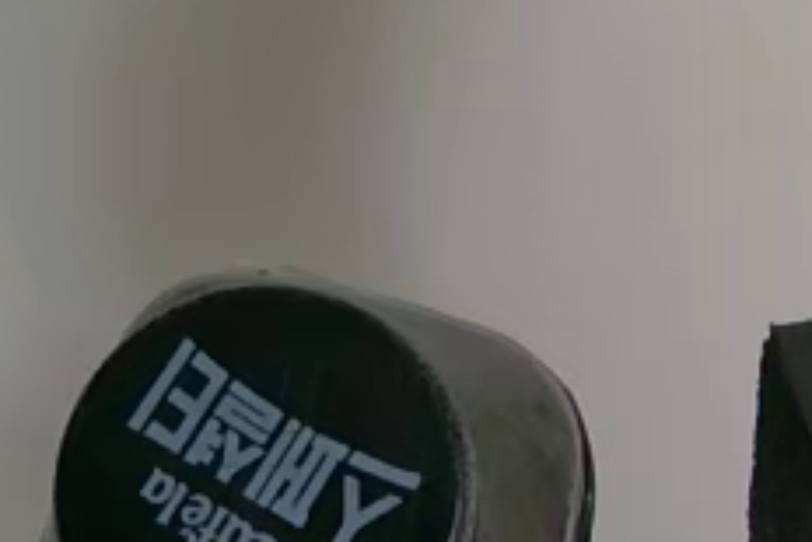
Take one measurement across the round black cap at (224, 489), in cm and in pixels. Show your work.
Actual span ≈ 3.5 cm
Opposite edges: (57, 489), (456, 489)
Span in the image = 456 − 57 = 399 px
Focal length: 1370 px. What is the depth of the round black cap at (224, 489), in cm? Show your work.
Depth = focal length × actual span ÷ span in the image = 1370 × 3.5 ÷ 399 = 12.0 cm
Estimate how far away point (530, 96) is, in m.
0.307
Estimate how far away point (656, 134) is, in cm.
30.4
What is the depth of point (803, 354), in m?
0.115
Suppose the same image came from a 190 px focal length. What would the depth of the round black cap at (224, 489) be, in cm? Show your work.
Depth = focal length × actual span ÷ span in the image = 190 × 3.5 ÷ 399 = 1.7 cm
